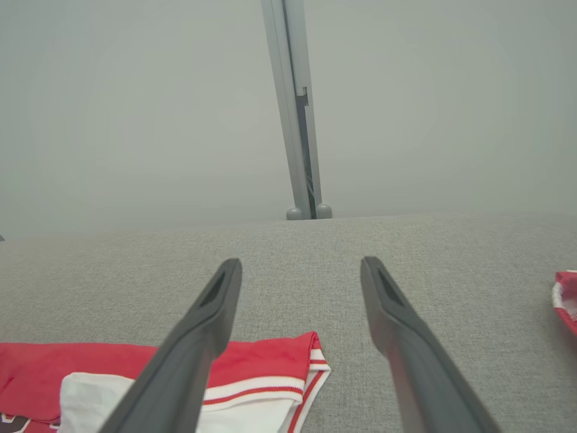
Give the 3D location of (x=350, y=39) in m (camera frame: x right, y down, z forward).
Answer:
(0.113, -0.325, 0.565)

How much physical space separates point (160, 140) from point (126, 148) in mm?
94

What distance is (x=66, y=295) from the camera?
333 millimetres

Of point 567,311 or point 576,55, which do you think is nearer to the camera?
point 567,311

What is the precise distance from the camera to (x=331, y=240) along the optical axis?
14.27 inches

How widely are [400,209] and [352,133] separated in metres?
0.215

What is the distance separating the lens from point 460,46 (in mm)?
533

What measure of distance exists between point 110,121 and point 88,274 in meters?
0.467

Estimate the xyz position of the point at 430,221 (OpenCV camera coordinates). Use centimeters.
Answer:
(18.3, 0.7, 37.7)

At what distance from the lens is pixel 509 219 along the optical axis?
0.364 metres

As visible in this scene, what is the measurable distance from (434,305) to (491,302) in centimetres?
4.9

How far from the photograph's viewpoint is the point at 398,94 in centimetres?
59.0

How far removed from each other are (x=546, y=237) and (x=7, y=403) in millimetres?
528

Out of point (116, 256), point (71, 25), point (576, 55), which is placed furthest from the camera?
point (71, 25)

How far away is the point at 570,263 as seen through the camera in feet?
0.894

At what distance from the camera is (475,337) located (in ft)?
0.705

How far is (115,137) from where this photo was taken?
28.20 inches

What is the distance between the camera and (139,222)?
32.30 inches

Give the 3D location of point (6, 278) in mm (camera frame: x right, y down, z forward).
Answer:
(-388, 85, 399)

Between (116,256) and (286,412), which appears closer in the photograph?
(286,412)

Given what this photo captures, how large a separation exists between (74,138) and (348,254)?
29.28 inches

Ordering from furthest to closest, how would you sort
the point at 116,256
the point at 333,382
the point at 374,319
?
the point at 116,256, the point at 333,382, the point at 374,319

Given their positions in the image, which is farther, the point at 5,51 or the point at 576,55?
the point at 5,51
